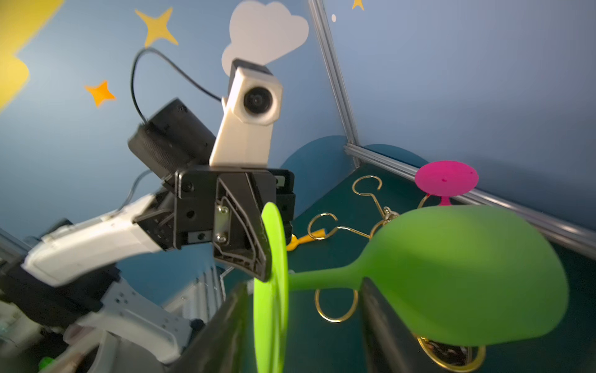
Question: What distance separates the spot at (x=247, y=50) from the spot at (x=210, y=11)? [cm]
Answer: 12.7 centimetres

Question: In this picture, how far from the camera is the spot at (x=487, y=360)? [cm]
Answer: 36.5 centimetres

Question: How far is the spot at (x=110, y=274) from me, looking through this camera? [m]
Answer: 0.372 metres

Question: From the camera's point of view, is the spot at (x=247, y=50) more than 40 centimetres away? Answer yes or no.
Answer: yes

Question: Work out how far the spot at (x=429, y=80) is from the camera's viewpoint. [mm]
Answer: 509 millimetres

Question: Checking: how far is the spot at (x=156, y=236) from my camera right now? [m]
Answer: 0.235 metres

